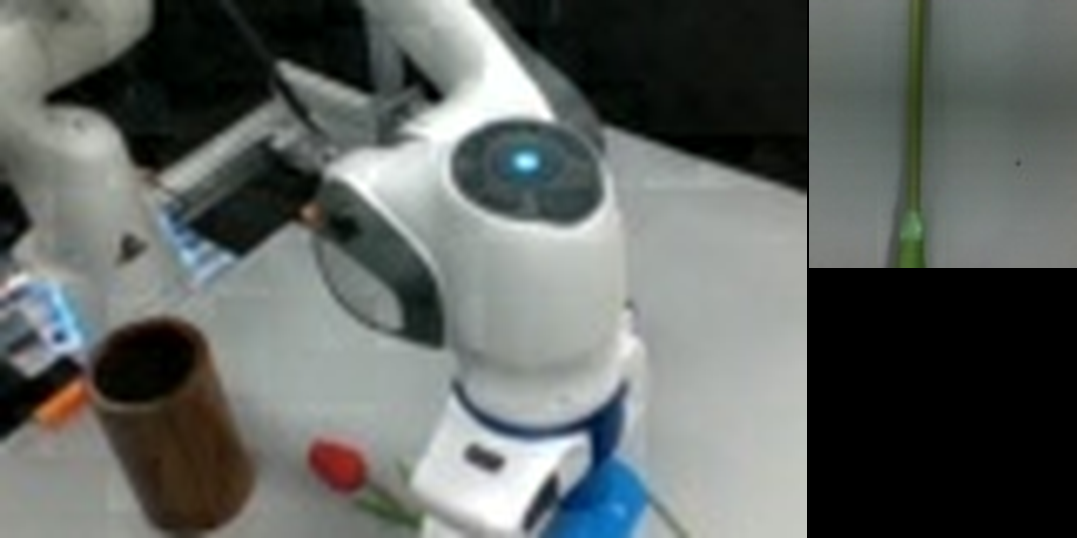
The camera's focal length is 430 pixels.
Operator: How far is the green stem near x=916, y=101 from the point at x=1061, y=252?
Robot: 3.1 inches
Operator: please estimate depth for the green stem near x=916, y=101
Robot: 6.1 inches
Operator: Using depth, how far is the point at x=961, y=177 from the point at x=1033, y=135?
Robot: 1.2 inches
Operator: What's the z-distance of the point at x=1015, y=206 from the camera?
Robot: 6.4 inches
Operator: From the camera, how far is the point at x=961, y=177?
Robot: 6.3 inches
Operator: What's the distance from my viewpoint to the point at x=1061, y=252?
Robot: 6.4 inches
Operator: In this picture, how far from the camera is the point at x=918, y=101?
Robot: 6.1 inches
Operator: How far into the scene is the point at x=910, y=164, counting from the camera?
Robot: 6.2 inches
